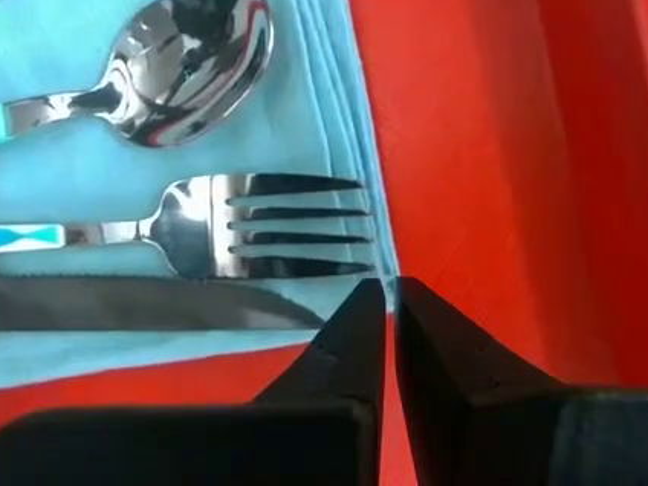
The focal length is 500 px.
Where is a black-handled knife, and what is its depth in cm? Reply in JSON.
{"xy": [115, 303], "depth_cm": 14.4}
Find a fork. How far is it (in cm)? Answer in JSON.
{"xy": [194, 226], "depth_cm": 13.8}
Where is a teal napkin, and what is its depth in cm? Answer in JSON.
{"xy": [297, 28], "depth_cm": 13.0}
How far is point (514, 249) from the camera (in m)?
0.12
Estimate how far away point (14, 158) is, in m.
0.15
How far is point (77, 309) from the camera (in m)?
0.15
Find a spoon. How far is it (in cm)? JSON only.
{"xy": [184, 35], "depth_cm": 13.2}
